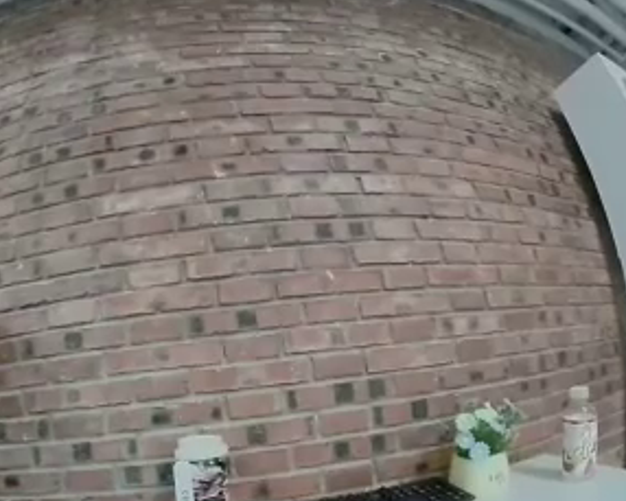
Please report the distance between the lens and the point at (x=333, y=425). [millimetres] 613
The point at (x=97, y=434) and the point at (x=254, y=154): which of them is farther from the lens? point at (x=254, y=154)
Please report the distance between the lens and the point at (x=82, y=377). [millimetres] 489
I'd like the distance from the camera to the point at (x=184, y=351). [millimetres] 575
